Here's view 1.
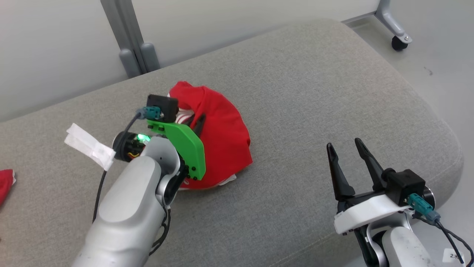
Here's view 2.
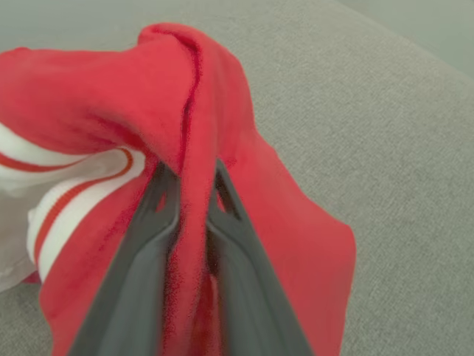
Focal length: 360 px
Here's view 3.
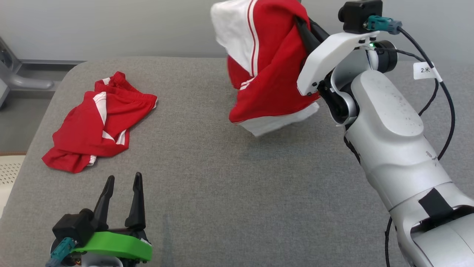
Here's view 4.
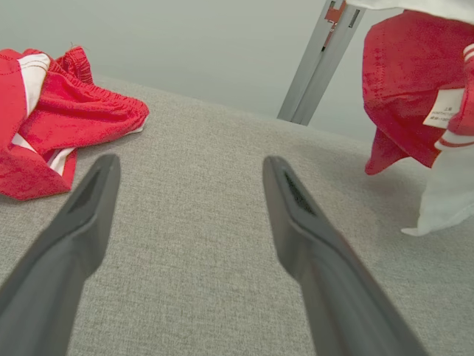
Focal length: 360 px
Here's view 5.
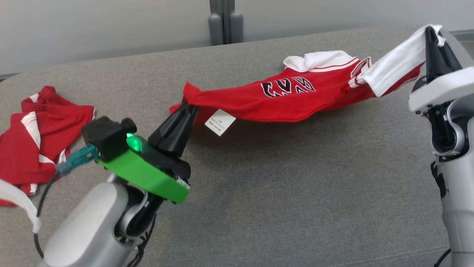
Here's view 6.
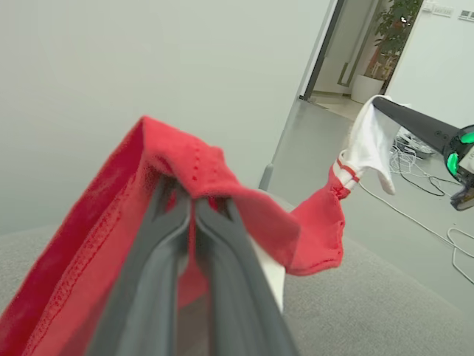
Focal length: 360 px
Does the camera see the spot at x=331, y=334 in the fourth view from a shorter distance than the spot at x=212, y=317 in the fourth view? Yes
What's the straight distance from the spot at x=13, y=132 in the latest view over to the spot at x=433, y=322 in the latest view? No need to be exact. About 74 cm, straight-line.
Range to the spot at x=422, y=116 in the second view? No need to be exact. Roughly 39 cm from the viewpoint.
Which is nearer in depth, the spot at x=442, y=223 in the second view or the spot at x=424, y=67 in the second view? Closer: the spot at x=442, y=223 in the second view
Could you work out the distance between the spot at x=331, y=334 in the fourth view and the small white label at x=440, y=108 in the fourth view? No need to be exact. About 26 cm, straight-line.
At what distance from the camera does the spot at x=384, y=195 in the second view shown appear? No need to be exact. Roughly 31 cm.
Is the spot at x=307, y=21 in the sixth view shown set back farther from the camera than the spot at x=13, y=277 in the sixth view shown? Yes
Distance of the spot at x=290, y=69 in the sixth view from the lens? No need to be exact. It's 114 cm away.
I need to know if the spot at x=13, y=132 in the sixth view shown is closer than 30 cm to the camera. No
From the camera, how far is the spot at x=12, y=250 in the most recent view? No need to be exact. Around 38 cm.
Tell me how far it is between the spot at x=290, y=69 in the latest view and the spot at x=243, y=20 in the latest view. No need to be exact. Roughly 30 cm in a straight line.
